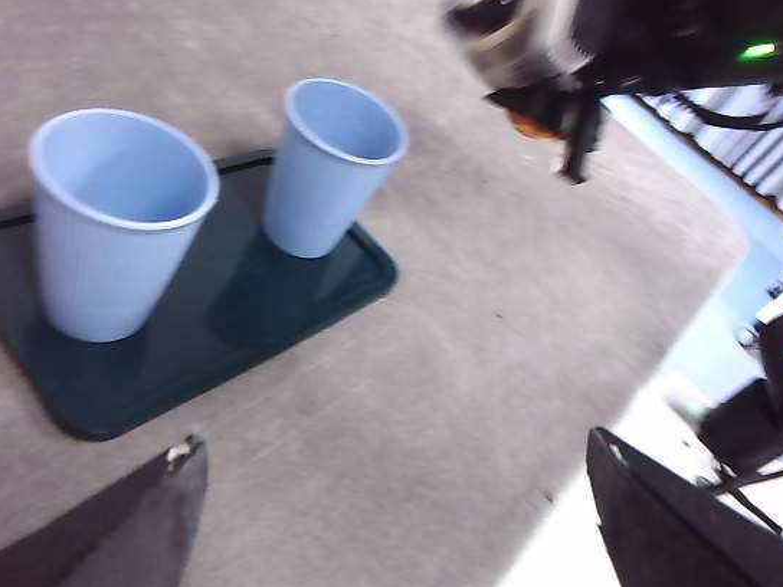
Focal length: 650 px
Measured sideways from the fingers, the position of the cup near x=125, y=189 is 15.2 centimetres to the left.
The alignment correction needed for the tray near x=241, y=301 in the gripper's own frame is 10.5 centimetres to the left and 8.5 centimetres down.
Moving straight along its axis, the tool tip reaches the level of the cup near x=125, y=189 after 25.7 centimetres.
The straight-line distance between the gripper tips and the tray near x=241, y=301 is 32.9 centimetres.
